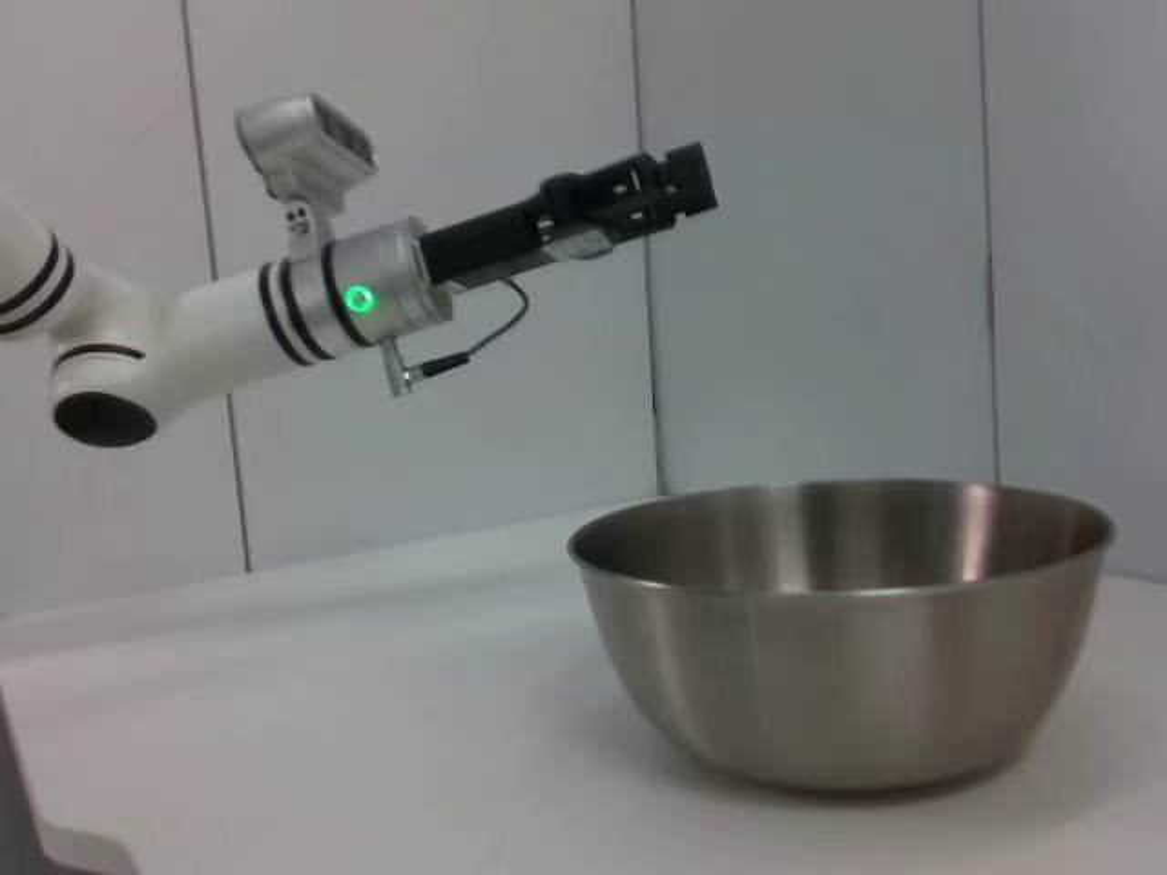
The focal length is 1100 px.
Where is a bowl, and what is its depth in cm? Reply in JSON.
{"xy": [872, 633], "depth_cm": 36.5}
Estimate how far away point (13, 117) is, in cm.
78.1
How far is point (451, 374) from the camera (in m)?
0.964
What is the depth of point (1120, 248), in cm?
65.2
